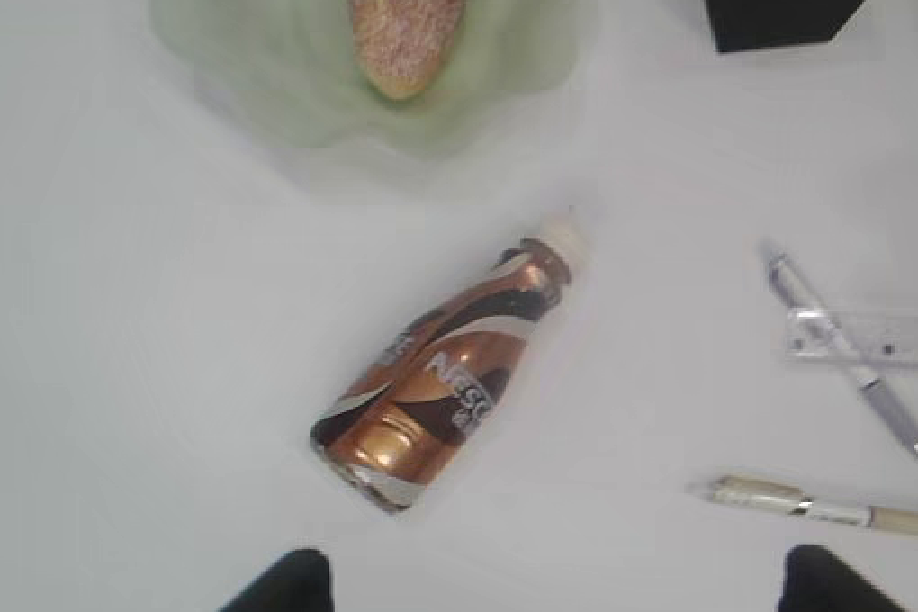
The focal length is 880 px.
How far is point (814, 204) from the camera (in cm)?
50.0
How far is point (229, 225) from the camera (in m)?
0.452
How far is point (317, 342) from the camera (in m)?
0.447
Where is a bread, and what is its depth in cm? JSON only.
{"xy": [405, 15], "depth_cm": 42.9}
